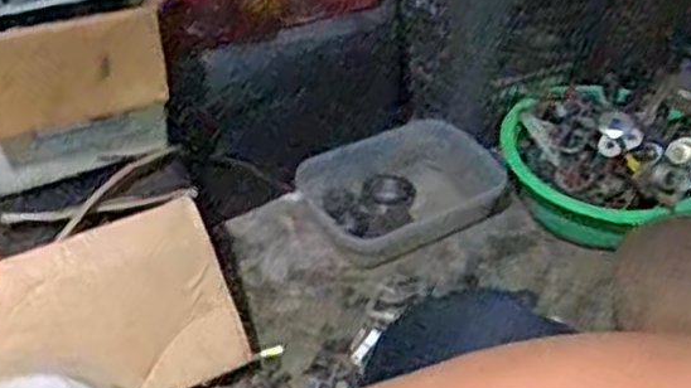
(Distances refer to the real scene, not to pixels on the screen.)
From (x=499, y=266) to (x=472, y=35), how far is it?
1.025 ft

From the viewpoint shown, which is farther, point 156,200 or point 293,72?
point 293,72

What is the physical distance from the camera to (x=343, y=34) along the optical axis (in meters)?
1.123

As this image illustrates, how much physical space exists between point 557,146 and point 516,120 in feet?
0.210

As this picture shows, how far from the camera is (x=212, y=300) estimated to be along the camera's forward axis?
953mm

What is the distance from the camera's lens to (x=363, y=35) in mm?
1168

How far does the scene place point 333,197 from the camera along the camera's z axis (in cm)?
115.2

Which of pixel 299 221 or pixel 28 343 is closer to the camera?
pixel 28 343

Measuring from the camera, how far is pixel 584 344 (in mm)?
398

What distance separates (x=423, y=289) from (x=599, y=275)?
217mm

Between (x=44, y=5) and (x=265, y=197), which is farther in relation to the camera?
(x=265, y=197)

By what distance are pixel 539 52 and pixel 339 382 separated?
0.541 metres

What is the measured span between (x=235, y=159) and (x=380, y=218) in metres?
0.198

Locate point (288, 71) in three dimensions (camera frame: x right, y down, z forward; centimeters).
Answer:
(-7.1, -15.3, 112.9)

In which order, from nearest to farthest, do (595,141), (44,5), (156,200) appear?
(44,5) → (156,200) → (595,141)

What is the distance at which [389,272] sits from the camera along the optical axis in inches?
41.88

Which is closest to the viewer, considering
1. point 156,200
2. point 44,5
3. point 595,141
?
point 44,5

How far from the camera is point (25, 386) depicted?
0.817 meters

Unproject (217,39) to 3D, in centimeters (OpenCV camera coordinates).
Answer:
(-14.9, -18.1, 106.7)

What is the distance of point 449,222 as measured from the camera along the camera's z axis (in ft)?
3.662

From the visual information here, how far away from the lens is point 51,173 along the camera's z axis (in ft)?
2.988

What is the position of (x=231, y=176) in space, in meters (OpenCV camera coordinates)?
(-0.141, -0.021, 1.133)

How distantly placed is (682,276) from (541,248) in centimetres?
17.0
